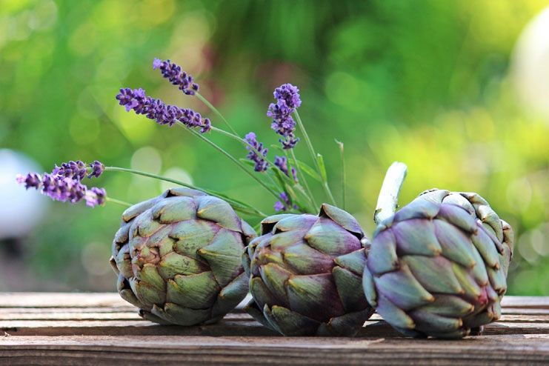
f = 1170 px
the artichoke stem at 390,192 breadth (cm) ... 1.2
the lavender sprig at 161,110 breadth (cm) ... 1.4
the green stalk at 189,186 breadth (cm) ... 0.2
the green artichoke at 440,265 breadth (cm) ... 8.3
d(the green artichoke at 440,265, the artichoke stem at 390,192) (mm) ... 122
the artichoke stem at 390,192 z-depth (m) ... 0.749
